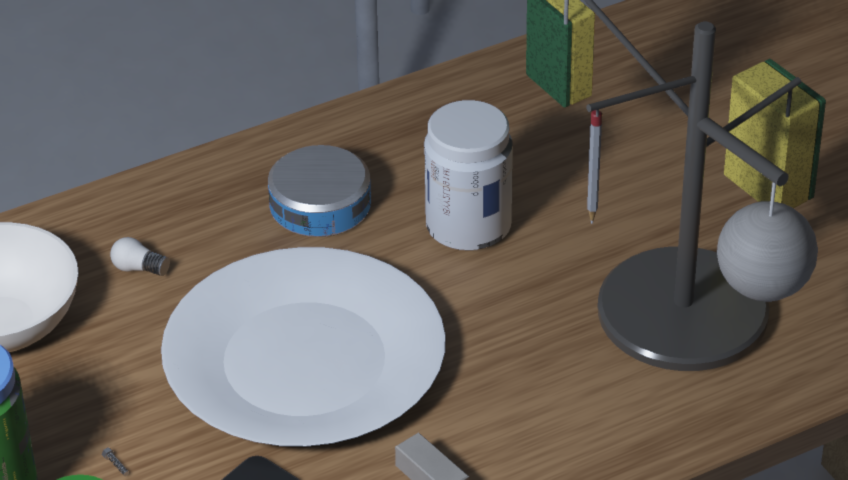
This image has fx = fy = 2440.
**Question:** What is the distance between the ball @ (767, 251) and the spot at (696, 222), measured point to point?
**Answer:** Approximately 0.11m.

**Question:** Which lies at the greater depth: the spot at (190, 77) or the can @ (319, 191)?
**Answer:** It would be the spot at (190, 77).

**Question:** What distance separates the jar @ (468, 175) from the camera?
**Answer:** 1.94m.

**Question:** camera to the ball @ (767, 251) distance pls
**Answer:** Estimated at 1.77m.

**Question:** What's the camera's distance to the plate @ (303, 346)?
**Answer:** The depth is 1.92m.

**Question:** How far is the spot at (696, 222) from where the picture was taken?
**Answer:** Roughly 1.87m.

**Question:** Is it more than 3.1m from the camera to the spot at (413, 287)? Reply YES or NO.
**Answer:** NO

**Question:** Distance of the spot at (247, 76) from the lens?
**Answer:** Somewhere near 3.49m.

